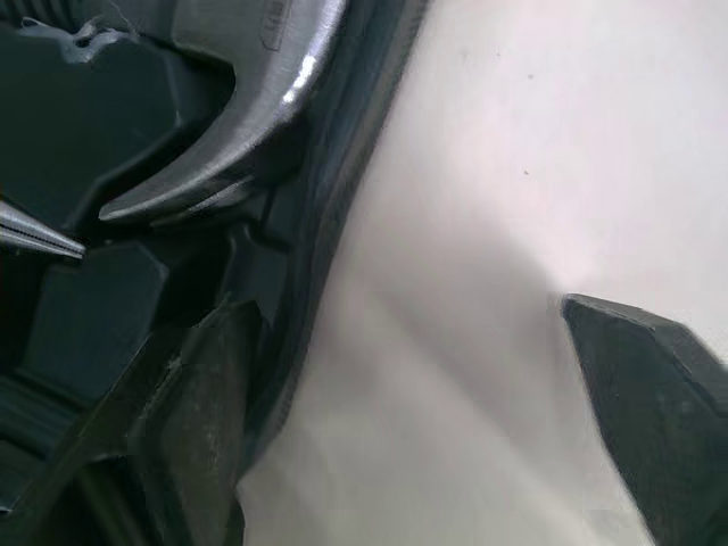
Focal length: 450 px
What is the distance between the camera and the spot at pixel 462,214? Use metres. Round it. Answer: 0.11 metres
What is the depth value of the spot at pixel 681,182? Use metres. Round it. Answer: 0.10 metres
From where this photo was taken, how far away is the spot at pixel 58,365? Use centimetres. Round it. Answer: 10 centimetres
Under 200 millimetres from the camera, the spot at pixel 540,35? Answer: yes
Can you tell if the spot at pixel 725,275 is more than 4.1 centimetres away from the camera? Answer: yes
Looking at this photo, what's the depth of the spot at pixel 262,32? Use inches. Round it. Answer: 3 inches
